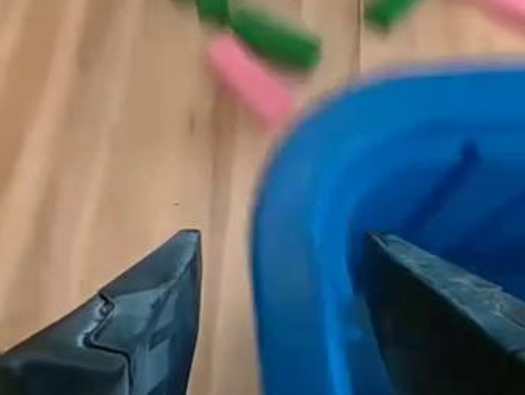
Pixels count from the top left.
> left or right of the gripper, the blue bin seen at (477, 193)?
right
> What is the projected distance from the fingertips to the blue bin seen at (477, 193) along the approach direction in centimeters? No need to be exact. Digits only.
5
